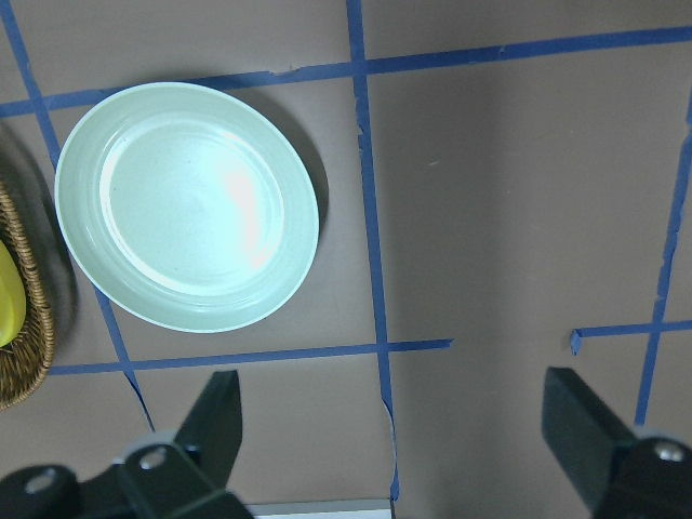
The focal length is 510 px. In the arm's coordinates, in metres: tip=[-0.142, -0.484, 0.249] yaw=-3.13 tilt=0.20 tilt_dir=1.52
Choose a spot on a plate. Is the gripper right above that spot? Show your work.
Plate: pixel (186, 202)
Spot straight below the gripper: (379, 181)
Gap right in the picture ≈ -0.149 m
Gap up in the picture ≈ -0.013 m
Picture right, in the arm's axes = (cos(yaw), sin(yaw)) = (cos(-3.13), sin(-3.13)) = (-1.000, -0.012)
Picture up, in the arm's axes = (-sin(yaw), cos(yaw)) = (0.012, -1.000)
Move = gap right × picture right + gap up × picture up = -0.149 × (-1.000, -0.012) + (-0.013) × (0.012, -1.000) = (0.149, 0.015) m
New position = tip + move = (-0.142, -0.484) + (0.149, 0.015) = (0.007, -0.469) m
Distance to move = √(0.149² + 0.015²) = 0.150 m
Lined up (within 0.02 m)? 0.150 ≥ 0.02, so no
